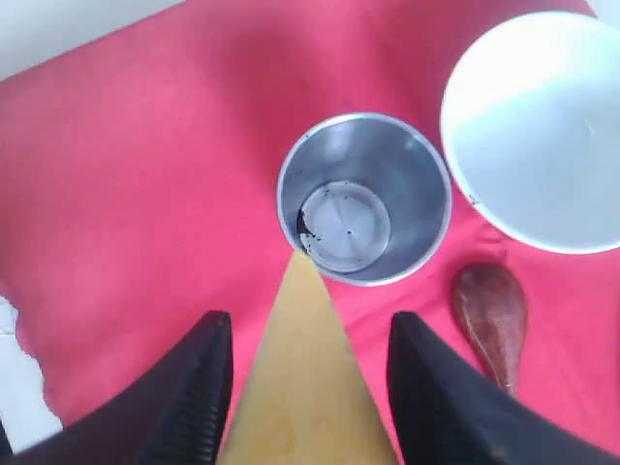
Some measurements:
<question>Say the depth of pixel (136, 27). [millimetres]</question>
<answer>About 300 millimetres.</answer>
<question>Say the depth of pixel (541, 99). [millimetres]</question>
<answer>About 287 millimetres.</answer>
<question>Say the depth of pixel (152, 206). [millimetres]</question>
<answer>About 282 millimetres.</answer>
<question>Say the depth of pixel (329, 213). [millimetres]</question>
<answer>About 290 millimetres.</answer>
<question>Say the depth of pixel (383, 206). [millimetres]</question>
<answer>About 290 millimetres.</answer>
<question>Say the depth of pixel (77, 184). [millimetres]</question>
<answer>About 283 millimetres.</answer>
